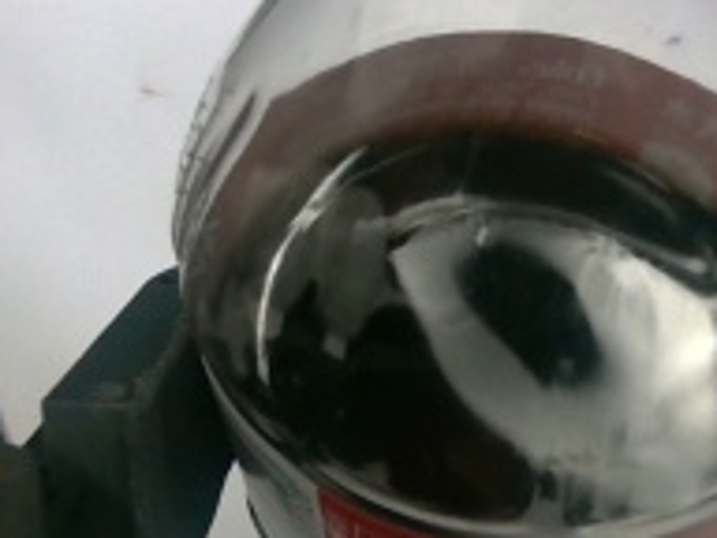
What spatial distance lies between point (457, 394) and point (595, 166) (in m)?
0.020

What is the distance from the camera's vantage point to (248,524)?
0.204 metres

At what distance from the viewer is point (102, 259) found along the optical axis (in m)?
0.258

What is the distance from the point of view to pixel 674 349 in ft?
0.197

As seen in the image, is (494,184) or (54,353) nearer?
(494,184)

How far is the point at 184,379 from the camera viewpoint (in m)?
0.080

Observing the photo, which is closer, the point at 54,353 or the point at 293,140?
the point at 293,140

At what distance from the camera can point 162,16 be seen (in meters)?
0.332

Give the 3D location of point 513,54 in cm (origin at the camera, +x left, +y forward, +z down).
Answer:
(-1.2, 6.1, -1.6)

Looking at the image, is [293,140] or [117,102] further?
[117,102]

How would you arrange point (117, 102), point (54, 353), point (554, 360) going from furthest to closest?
point (117, 102)
point (54, 353)
point (554, 360)

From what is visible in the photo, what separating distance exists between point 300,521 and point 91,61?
28.1 centimetres

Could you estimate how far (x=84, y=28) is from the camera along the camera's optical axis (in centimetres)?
32.8

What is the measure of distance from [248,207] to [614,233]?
0.099 ft

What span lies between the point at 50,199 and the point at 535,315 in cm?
24.4

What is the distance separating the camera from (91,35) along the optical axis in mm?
326

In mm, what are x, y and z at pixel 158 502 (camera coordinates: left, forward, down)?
(18, 73, 21)

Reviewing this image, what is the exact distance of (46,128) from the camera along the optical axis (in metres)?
0.294

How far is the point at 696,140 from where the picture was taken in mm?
60

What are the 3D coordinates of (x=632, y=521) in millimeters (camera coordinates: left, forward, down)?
(-21, 60, 19)

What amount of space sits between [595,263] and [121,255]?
0.717 ft

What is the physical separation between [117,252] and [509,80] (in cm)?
21.6

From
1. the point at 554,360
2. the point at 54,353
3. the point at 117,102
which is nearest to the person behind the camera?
the point at 554,360
